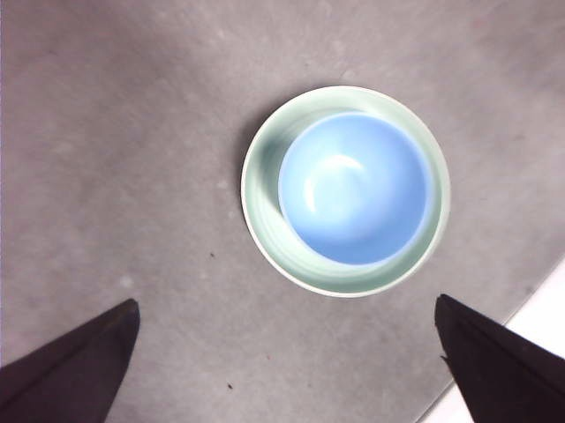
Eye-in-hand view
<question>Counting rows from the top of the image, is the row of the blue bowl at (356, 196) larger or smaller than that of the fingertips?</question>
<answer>smaller</answer>
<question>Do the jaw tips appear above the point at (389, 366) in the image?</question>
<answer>yes</answer>
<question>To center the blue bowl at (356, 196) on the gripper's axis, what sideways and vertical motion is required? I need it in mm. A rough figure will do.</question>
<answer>right by 66 mm / down by 55 mm</answer>
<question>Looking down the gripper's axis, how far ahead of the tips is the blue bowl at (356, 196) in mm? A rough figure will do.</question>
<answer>278 mm</answer>
